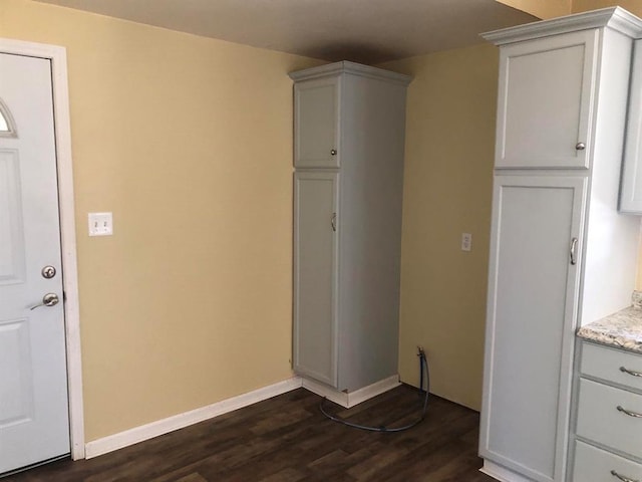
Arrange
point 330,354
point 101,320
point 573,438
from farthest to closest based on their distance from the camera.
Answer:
1. point 330,354
2. point 101,320
3. point 573,438

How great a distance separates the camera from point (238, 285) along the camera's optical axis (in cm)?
323

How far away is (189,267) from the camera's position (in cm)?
299

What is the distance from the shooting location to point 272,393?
3.46 meters

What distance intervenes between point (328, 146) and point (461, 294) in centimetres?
127

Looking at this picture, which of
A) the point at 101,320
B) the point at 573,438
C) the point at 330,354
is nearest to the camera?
the point at 573,438

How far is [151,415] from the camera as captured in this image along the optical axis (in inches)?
115

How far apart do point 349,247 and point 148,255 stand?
120 centimetres

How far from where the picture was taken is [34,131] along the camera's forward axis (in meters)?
2.40

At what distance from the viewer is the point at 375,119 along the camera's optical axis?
3.24 metres

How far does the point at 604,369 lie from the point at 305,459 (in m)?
1.54

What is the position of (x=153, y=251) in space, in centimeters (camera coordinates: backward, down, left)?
(-284, 6, 93)

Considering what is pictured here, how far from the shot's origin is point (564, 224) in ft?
7.06

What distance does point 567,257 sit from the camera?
2150 mm

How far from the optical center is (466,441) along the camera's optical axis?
9.50 feet

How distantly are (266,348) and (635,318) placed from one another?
2147 millimetres

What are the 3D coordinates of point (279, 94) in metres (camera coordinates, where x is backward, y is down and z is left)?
(-3.30, -0.95, 0.27)

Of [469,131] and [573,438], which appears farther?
[469,131]

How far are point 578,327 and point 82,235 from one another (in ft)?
7.77

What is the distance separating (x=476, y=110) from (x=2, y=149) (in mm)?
2548

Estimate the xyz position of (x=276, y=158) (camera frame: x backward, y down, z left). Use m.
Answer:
(-3.33, -0.54, 0.29)

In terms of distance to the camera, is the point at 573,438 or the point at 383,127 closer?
the point at 573,438

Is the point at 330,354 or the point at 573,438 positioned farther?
the point at 330,354
